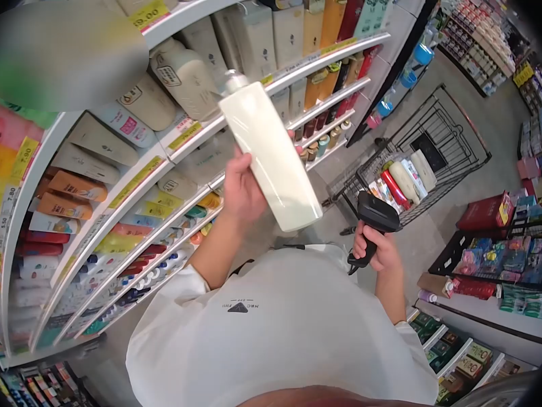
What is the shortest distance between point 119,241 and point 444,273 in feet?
6.785

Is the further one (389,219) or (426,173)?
(426,173)

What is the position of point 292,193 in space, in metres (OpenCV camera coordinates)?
(0.030, -0.014, 0.290)

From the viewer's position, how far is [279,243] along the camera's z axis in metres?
1.518

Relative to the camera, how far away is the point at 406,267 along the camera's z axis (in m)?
1.482

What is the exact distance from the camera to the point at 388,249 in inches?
13.42

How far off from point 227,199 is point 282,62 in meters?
0.374

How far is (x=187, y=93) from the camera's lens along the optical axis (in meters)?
0.349

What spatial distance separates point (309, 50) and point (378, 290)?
2.017 ft

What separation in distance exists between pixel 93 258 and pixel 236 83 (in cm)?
76.8

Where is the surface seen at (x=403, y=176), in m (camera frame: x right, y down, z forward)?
(0.653, -0.135, 0.872)

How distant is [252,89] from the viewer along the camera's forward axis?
0.244 m

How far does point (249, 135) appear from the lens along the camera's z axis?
10.71 inches

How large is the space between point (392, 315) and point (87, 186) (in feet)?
2.682

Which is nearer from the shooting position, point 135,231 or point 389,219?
point 389,219

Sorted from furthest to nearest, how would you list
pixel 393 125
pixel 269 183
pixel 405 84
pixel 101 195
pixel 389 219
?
pixel 393 125 > pixel 405 84 > pixel 101 195 > pixel 389 219 > pixel 269 183

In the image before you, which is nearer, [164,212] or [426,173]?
[164,212]

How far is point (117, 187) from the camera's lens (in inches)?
17.99

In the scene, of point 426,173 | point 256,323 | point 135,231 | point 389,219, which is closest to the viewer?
point 256,323

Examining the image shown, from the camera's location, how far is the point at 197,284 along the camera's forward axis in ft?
1.104

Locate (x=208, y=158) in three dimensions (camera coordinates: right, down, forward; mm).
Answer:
(-181, -132, 576)

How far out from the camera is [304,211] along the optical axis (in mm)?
297

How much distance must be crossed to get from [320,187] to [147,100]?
135.5 cm
